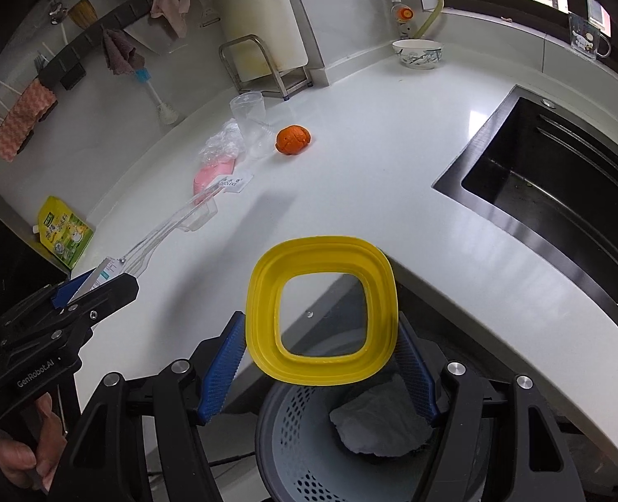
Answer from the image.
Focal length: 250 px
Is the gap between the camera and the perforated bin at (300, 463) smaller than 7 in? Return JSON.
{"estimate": false}
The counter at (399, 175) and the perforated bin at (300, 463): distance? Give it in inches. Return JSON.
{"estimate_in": 14.9}
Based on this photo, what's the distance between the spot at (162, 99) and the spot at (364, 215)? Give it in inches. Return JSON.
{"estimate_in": 22.7}
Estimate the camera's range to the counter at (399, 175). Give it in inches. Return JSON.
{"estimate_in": 10.1}
